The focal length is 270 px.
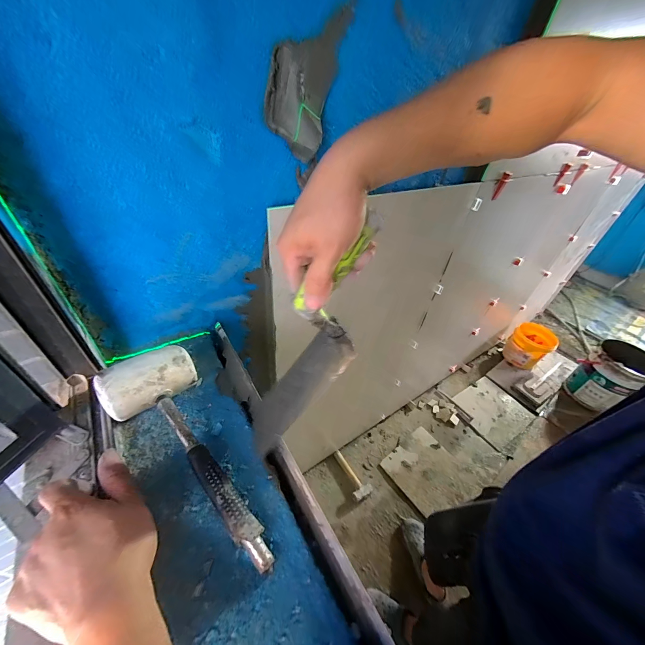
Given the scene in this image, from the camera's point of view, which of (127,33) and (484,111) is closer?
(484,111)

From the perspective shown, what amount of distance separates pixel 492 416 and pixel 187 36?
1.90 meters

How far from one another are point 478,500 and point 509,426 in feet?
3.73

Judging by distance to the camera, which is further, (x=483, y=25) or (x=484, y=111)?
(x=483, y=25)

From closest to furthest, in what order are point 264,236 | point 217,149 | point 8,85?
point 8,85 → point 217,149 → point 264,236

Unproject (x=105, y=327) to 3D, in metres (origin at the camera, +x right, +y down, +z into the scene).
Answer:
(-0.320, 0.007, 0.401)

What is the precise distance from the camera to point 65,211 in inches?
12.06

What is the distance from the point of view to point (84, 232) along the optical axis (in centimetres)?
32.6

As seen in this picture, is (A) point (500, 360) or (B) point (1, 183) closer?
(B) point (1, 183)

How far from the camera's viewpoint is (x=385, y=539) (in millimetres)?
1100

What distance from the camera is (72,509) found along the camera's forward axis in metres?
0.23

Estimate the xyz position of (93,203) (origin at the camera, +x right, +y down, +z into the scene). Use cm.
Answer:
(-26.6, -13.8, 31.7)

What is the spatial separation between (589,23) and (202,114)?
4.526 ft

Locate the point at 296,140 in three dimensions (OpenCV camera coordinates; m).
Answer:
(-0.037, -0.258, 0.387)

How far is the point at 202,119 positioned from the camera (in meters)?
0.33

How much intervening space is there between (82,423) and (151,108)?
390mm

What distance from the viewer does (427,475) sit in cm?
129.4

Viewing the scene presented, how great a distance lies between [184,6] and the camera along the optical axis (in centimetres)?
27.1

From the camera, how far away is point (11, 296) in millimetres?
306

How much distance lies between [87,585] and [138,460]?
132mm

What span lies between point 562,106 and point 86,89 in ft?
1.41

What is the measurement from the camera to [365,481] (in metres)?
1.25

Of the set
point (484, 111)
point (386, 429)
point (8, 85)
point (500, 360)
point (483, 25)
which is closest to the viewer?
point (484, 111)
